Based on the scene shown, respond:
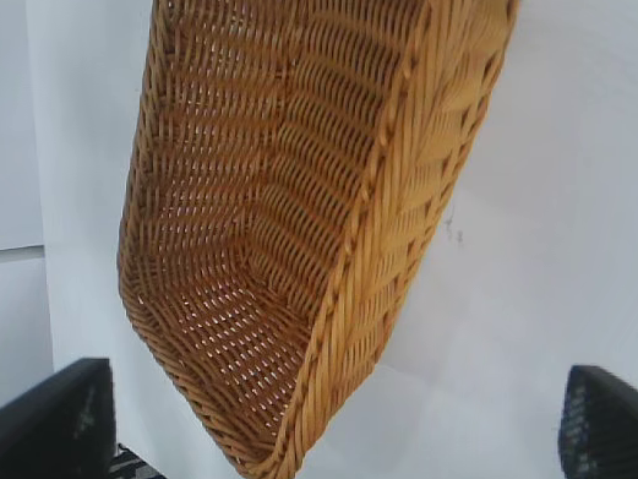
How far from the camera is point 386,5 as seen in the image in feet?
0.997

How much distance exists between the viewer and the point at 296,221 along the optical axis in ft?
1.224

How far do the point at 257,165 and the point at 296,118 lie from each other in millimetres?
39

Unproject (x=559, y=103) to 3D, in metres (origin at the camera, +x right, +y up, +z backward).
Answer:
(0.097, 0.054, -0.251)

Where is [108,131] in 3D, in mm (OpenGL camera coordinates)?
(-190, 97, -583)

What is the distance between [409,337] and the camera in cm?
32.6

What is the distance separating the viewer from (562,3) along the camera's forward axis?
247 mm

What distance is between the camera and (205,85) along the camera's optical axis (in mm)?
343

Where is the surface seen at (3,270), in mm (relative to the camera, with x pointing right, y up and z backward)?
(-390, -39, -800)

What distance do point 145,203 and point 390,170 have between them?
194 mm

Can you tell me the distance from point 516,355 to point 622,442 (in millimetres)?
186

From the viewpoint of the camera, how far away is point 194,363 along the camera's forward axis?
0.337m

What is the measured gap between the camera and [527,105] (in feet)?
0.858

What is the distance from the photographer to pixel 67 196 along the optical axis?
2.240 feet

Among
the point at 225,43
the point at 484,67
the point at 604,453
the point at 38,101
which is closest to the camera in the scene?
the point at 604,453

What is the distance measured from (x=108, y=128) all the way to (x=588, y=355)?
0.469m

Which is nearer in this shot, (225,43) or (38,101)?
(225,43)

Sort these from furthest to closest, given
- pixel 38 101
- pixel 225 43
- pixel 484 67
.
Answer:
1. pixel 38 101
2. pixel 225 43
3. pixel 484 67

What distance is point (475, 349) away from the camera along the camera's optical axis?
295 millimetres

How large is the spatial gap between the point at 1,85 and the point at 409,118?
0.680m

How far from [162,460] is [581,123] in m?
0.486

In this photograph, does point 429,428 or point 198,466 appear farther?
point 198,466

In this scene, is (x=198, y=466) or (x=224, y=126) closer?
(x=224, y=126)
